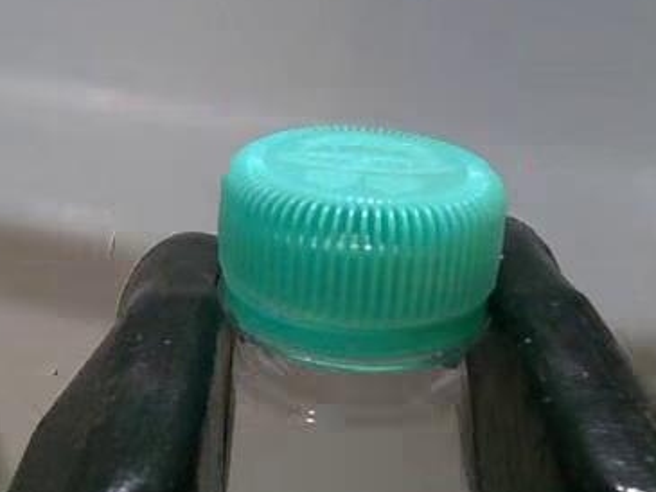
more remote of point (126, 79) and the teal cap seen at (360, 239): Point (126, 79)
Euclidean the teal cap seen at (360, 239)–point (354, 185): 7 mm
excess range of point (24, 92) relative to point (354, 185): 160 mm
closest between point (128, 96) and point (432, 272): Point (432, 272)
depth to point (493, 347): 77 mm
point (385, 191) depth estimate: 71 mm
